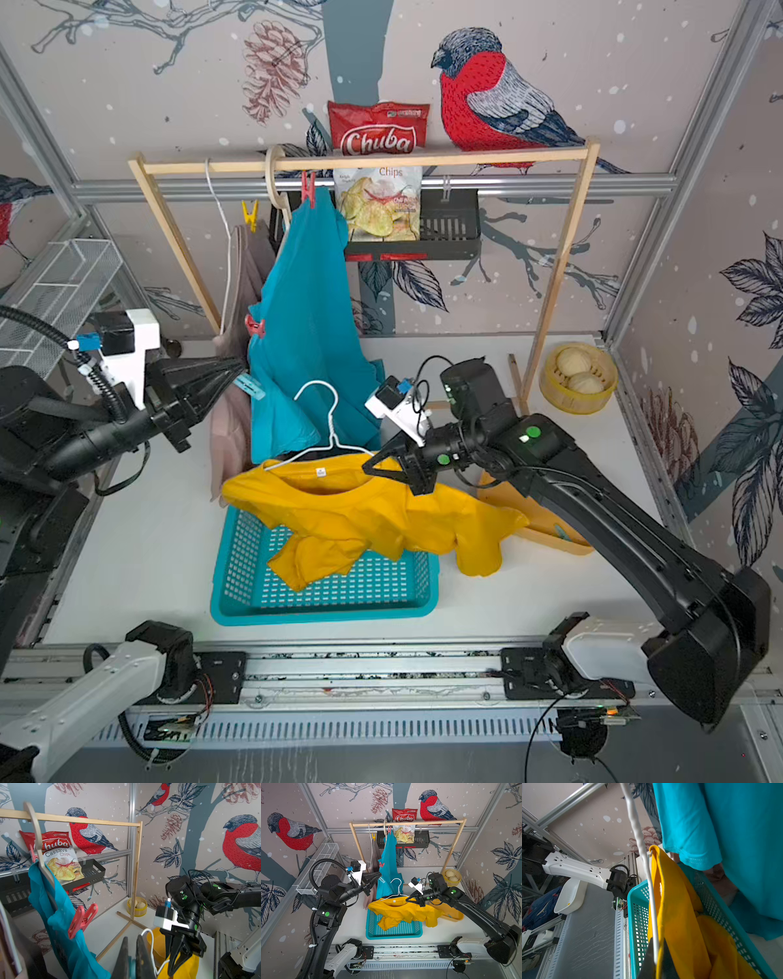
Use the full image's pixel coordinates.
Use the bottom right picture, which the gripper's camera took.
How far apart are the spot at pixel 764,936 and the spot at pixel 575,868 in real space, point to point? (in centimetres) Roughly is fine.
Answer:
approx. 57 centimetres
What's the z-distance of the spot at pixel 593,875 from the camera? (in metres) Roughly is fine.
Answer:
approx. 0.41 metres
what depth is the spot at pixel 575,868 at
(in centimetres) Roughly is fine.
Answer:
approx. 39 centimetres
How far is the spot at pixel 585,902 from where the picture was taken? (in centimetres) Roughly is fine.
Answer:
approx. 69 centimetres
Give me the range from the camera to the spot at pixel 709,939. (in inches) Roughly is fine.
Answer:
approx. 10 inches
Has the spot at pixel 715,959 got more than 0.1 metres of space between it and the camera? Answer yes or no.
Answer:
yes
